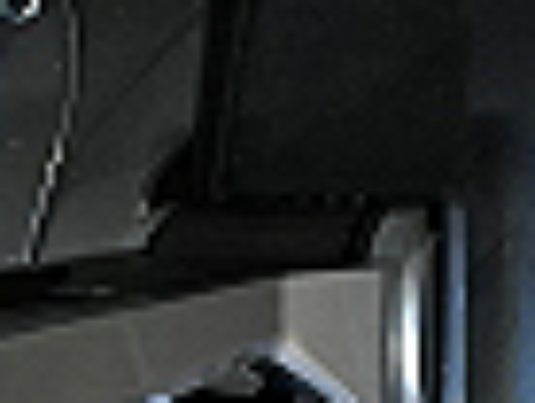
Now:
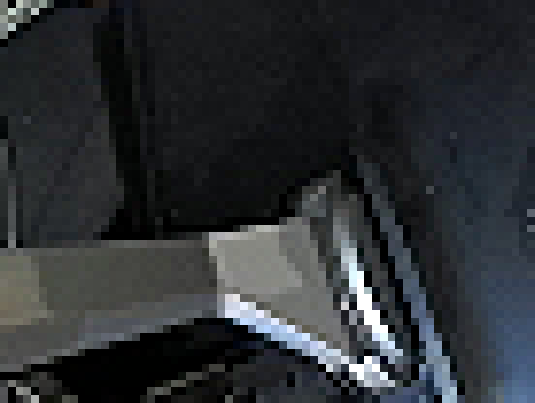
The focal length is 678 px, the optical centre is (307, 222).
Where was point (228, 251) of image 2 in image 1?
[298, 297]
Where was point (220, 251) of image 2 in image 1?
[290, 297]
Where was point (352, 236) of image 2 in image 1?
[420, 287]
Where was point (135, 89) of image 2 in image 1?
[239, 14]
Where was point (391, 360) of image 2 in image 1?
out of view
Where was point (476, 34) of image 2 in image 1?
out of view
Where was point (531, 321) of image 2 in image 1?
out of view
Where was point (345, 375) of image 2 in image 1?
out of view
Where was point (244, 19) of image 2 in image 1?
out of view
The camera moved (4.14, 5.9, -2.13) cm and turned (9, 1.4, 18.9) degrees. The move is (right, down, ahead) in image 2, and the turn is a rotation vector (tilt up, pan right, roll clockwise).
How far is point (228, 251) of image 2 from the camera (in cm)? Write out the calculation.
Match in image 1: (298, 297)
Lens distortion: small
With the camera's turn undone = (298, 297) rotated by (-9, -1.4, -18.9) degrees = (325, 407)
Shift in y = 407 - 251 = 156 px
Pixels from centre = 407 - 222 = 185 px
Depth = (focal length × move down - pixels from centre × move ahead) / shift = (678 × 5.9 - 185 × (-2.13)) / 156 = (4000.2 - (-394.05)) / 156 = 4394.25 / 156 = 28.2 cm
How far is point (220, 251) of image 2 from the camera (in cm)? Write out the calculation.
Match in image 1: (290, 297)
Lens distortion: small
With the camera's turn undone = (290, 297) rotated by (-9, -1.4, -18.9) degrees = (317, 410)
Shift in y = 410 - 251 = 159 px
Pixels from centre = 410 - 222 = 188 px
Depth = (focal length × move down - pixels from centre × move ahead) / shift = (678 × 5.9 - 188 × (-2.13)) / 159 = (4000.2 - (-400.44)) / 159 = 4400.64 / 159 = 27.7 cm
